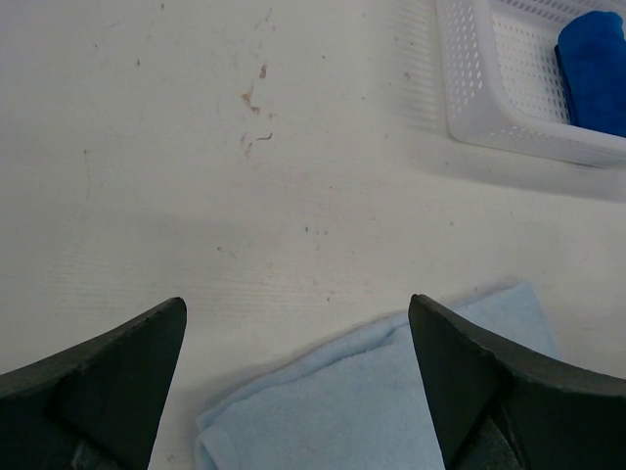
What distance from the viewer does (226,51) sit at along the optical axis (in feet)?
1.140

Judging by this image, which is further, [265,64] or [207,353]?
[265,64]

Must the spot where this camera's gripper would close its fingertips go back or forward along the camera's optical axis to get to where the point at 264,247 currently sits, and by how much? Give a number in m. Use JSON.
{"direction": "forward", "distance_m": 0.173}

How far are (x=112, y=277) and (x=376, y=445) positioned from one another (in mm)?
248

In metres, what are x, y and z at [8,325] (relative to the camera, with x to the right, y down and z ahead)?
(-0.206, 0.058, 0.250)

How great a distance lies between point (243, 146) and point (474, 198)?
0.823 ft

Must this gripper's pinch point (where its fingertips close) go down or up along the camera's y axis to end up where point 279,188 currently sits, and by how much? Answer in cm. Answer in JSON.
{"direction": "up", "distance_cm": 6.8}

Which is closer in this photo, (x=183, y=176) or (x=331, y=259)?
(x=183, y=176)

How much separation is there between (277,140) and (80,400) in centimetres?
29.3

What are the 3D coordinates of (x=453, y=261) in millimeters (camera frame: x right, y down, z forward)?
(135, 24, 384)

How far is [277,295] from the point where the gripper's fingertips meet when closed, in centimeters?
17.1

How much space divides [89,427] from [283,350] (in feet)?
0.758

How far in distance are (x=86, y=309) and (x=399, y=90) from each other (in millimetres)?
356

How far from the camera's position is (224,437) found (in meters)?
0.278

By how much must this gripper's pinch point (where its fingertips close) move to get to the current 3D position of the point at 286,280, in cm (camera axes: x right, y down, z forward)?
(-2.0, 1.1, 17.3)

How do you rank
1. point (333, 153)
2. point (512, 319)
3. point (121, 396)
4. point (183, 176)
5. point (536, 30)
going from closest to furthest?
point (121, 396) < point (183, 176) < point (333, 153) < point (512, 319) < point (536, 30)

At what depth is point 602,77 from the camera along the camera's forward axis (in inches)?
17.51

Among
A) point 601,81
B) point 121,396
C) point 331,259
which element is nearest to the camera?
point 121,396

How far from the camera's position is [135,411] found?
0.104m

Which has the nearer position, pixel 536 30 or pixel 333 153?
pixel 333 153

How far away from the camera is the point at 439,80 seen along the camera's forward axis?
43.2 cm

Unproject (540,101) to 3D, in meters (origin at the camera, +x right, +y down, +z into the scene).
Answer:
(0.279, -0.172, 0.476)

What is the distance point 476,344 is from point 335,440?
9.89 inches

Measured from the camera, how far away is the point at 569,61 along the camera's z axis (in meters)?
0.470

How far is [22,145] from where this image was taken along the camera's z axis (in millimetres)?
275

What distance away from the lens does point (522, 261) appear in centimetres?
41.7

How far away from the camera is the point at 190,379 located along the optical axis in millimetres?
280
